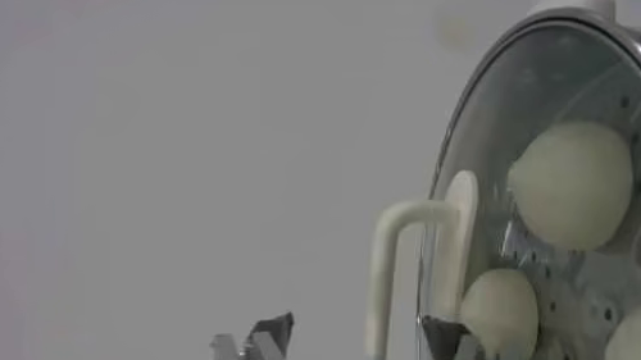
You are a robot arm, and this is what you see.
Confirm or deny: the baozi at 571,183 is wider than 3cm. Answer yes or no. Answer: yes
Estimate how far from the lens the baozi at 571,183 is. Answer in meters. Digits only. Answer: 0.237
